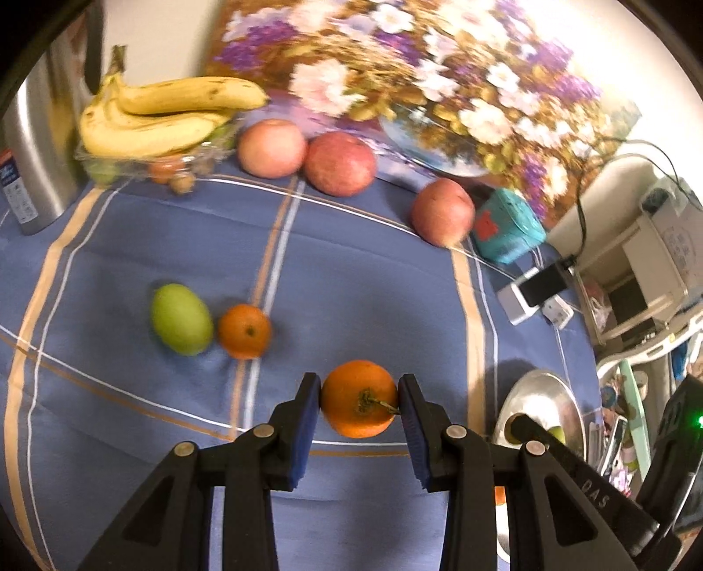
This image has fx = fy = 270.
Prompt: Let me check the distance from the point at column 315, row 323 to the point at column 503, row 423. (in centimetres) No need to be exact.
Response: ~19 cm

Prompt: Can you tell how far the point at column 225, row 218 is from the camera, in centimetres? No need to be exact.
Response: Depth: 22 cm.

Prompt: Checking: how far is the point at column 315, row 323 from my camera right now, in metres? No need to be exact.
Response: Looks like 0.21 m.

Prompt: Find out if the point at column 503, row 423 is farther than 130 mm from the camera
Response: yes

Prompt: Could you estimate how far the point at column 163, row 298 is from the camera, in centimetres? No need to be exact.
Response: Roughly 14 cm from the viewpoint.

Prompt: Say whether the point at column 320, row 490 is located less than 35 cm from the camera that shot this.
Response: yes

